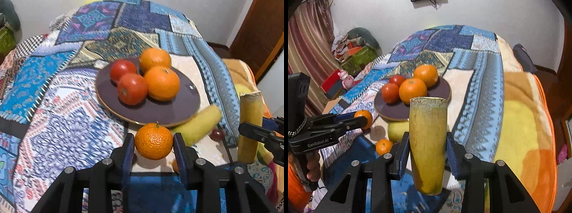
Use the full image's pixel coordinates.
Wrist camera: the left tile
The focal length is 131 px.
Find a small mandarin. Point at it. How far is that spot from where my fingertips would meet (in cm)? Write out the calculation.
Where the fingertips would meet: pixel (154, 137), depth ≈ 13.1 cm
Small mandarin: pixel (153, 141), depth ≈ 10.8 cm
Ahead = object depth - fingertip depth = 10.8 - 13.1 = -2.3 cm
Right of the fingertips ≈ -0.1 cm
Down from the fingertips ≈ -0.3 cm
Straight-line distance = √(ahead² + right² + down²) = √((-2.3)² + (-0.1)² + (-0.3)²) = 2.3 cm
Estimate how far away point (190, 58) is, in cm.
34.1
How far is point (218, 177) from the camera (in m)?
0.060
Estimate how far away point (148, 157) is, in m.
0.109
